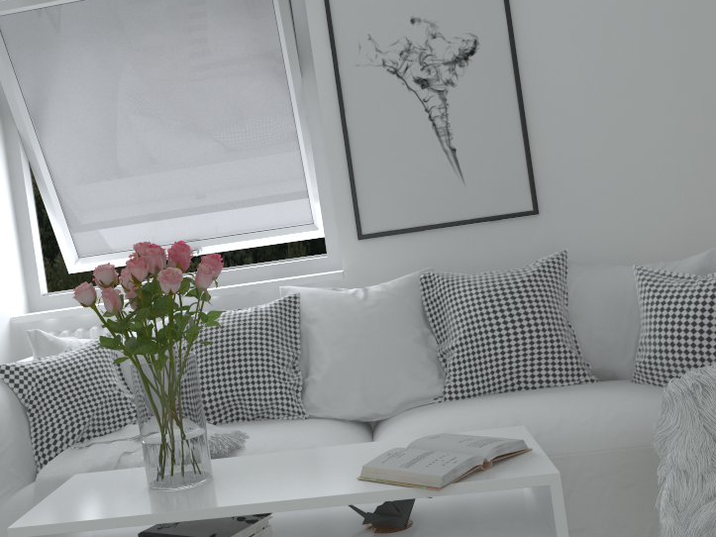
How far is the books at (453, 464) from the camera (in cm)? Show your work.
Opposite edges: (360, 478), (528, 448)
Real size ≈ 38.6 cm
Size in the image = √((528 - 360)² + (478 - 448)²) = 171 px
Focal length ≈ 880 px
Depth = focal length · real size / size in the image = 880 · 38.6 / 171 = 198.6 cm
